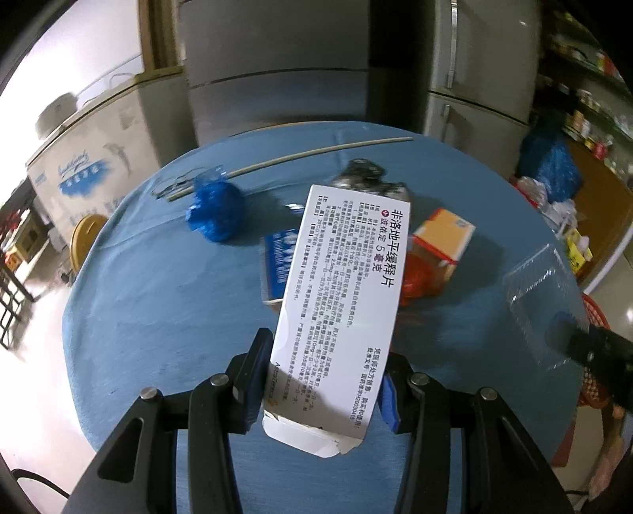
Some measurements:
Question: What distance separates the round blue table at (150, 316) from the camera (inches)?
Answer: about 8.2 inches

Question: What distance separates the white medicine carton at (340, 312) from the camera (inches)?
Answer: about 3.5 inches

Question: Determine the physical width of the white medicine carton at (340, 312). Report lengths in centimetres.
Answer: about 4.3 centimetres

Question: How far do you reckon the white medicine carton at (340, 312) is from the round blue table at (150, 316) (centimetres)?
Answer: about 22.0 centimetres

